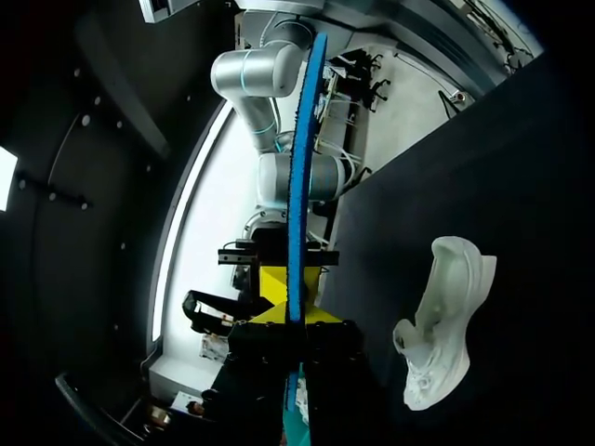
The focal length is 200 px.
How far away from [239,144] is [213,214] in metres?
1.324

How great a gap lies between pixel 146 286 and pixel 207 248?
4.065 ft

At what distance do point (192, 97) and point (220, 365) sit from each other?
493.9cm

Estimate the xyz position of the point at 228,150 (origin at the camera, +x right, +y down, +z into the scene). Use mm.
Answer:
(-1197, -1356, 3146)

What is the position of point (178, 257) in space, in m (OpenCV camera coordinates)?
(-1.936, 0.499, 2.819)

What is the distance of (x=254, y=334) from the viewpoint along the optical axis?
7.5 centimetres

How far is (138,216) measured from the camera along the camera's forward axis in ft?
7.806

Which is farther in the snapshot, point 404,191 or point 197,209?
point 197,209

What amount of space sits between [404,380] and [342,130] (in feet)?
13.377

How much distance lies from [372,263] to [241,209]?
276.0 cm

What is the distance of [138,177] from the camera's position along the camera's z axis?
2218 mm

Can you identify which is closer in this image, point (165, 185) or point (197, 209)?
point (165, 185)

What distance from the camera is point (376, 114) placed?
8.224ft

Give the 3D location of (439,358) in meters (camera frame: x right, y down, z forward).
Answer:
(0.185, 0.168, 0.159)

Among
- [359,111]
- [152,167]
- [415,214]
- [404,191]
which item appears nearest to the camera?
[415,214]

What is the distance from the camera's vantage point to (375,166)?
232.0 cm

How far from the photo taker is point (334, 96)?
3.182 meters

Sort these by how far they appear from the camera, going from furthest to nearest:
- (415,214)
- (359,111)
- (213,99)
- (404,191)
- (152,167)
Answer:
(359,111) > (213,99) > (152,167) > (404,191) > (415,214)

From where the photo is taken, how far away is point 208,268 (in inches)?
113.01

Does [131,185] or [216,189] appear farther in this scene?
[216,189]

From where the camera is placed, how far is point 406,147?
165.9cm

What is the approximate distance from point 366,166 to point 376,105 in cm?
120.5

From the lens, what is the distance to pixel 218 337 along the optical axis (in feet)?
9.127
